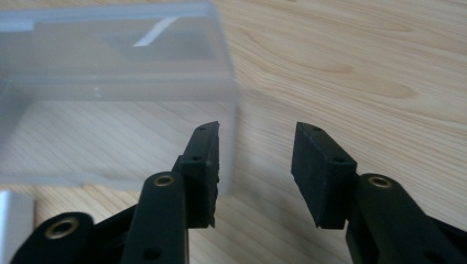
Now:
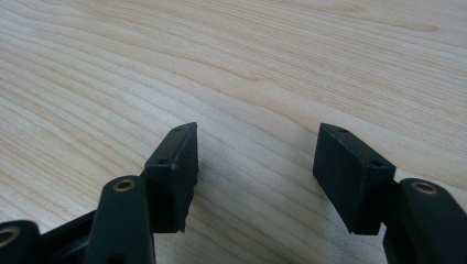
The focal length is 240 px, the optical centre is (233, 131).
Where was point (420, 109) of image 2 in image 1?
out of view
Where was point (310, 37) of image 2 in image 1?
out of view
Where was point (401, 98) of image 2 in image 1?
out of view
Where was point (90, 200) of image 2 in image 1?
out of view
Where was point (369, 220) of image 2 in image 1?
on the gripper
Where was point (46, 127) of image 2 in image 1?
out of view
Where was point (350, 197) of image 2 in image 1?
on the gripper
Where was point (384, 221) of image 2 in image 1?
on the gripper
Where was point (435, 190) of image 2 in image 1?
on the gripper
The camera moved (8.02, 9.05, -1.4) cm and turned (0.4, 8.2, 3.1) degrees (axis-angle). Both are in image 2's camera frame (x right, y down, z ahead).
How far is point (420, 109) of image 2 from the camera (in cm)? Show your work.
In image 1: out of view, so can't triangulate
Depth by eye ≈ 12.6 cm
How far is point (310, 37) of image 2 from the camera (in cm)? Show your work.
In image 1: out of view, so can't triangulate
Depth by eye ≈ 15.4 cm
